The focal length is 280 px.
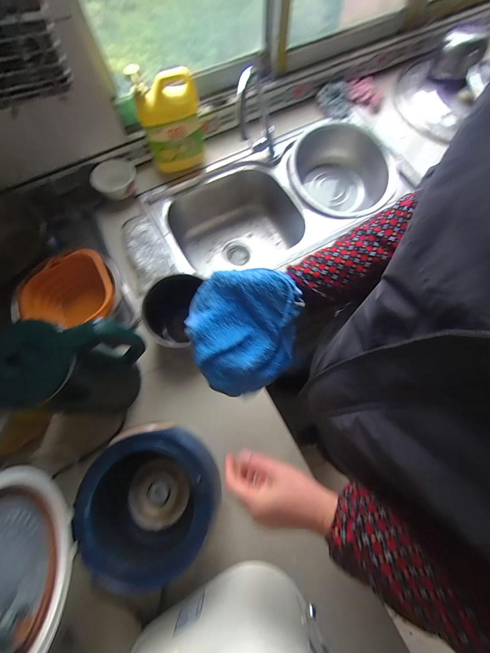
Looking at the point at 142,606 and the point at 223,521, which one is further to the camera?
the point at 223,521

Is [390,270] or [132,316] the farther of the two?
[132,316]

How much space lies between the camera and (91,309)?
70.6cm

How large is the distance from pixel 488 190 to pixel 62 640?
807 mm

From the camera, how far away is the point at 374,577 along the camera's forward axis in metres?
0.277

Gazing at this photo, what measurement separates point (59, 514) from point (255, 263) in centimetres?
79.0

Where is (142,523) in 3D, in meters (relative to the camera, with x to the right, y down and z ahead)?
(-0.173, 0.334, 0.468)

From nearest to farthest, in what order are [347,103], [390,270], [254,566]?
[390,270] < [254,566] < [347,103]

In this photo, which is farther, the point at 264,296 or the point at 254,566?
the point at 254,566

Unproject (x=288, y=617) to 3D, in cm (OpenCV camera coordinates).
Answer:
(6.2, 41.2, 39.1)

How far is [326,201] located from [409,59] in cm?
66.7

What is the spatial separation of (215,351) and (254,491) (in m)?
0.180

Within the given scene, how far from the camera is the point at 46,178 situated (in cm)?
71.0

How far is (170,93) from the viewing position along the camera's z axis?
0.677 meters

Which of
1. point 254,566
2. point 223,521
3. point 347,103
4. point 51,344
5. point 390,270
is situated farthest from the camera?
point 347,103

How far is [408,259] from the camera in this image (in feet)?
0.778

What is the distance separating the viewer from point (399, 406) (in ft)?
0.817

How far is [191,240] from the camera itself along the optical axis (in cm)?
93.7

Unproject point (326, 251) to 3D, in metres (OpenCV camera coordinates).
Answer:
(0.122, -0.111, 0.413)

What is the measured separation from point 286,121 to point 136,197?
1.801 ft

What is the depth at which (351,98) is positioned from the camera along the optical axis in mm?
942

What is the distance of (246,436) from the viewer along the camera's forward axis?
0.603m

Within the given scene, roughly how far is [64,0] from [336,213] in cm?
71.7
